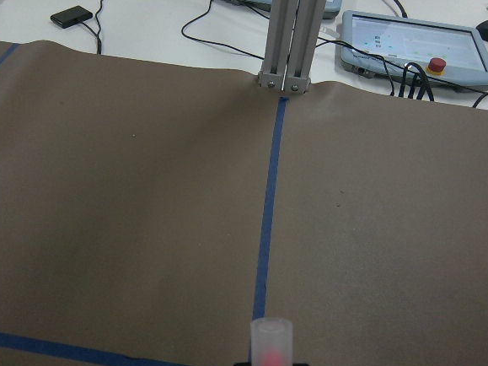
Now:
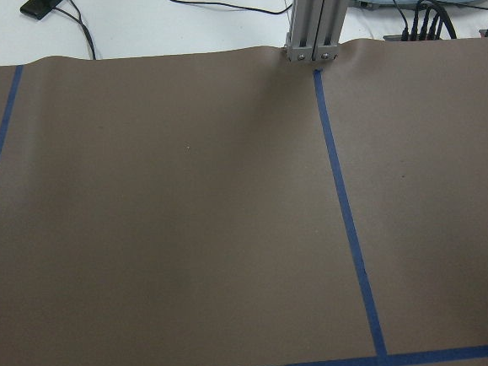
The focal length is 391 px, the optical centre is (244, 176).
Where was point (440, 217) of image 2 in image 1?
[365, 252]
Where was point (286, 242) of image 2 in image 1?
[194, 238]
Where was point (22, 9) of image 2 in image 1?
[52, 17]
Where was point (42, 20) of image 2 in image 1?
[66, 29]
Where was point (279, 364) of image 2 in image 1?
[134, 356]
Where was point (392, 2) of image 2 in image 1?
[385, 71]
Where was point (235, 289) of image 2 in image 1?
[121, 270]
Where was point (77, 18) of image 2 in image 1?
[97, 33]
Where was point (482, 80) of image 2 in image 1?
[448, 139]
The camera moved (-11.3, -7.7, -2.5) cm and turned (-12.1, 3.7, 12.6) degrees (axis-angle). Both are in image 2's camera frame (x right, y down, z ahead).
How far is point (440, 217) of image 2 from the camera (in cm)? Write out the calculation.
Same point in image 1: (365, 252)
Lens distortion: small
With the camera's turn undone = (365, 252) rotated by (12.1, -3.7, -12.6) degrees = (341, 144)
Shift in x = 341 − 440 = -99 px
Pixels from centre = 341 − 244 = 97 px
Depth = (focal length × move right − pixels from centre × move ahead) ÷ shift = (391 × (-11.3) − 97 × (-2.5)) ÷ (-99) = (-4418.3 − (-242.5)) ÷ (-99) = -4175.8 ÷ (-99) = 42.2 cm
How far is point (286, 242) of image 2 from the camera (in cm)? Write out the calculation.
Same point in image 1: (194, 238)
Lens distortion: small
With the camera's turn undone = (194, 238) rotated by (12.1, -3.7, -12.6) degrees = (175, 168)
Shift in x = 175 − 286 = -111 px
Pixels from centre = 175 − 244 = -69 px
Depth = (focal length × move right − pixels from centre × move ahead) ÷ shift = (391 × (-11.3) − (-69) × (-2.5)) ÷ (-111) = (-4418.3 − 172.5) ÷ (-111) = -4590.8 ÷ (-111) = 41.4 cm
